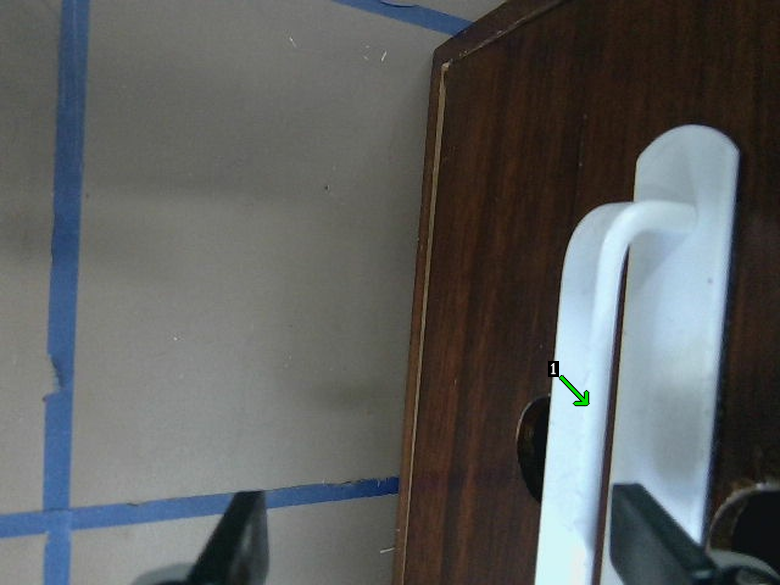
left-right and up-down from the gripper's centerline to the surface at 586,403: Right: 3.6 cm, up: 3.3 cm.
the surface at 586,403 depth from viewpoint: 14.0 cm.
